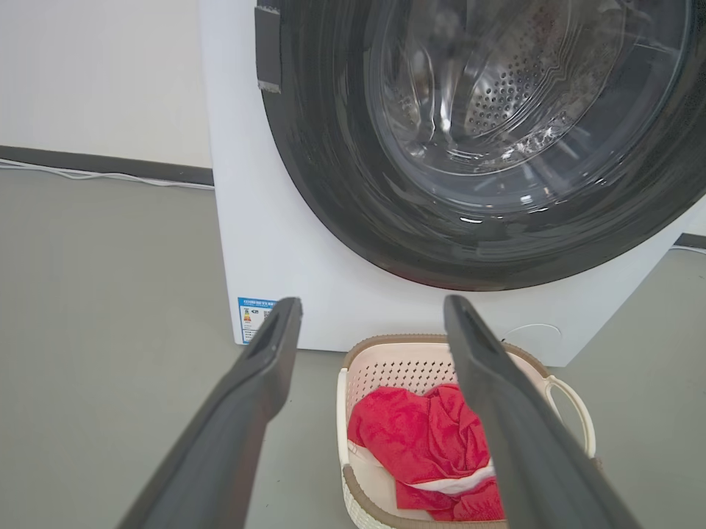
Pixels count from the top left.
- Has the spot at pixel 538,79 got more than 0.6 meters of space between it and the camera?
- no
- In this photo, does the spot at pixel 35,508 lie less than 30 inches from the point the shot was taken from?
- yes
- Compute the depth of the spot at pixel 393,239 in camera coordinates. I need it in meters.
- roughly 0.433 meters
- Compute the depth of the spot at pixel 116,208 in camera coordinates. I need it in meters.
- roughly 0.900 meters
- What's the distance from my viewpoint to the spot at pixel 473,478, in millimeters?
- roughly 431 millimeters
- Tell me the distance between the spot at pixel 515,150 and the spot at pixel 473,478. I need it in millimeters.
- roughly 401 millimeters
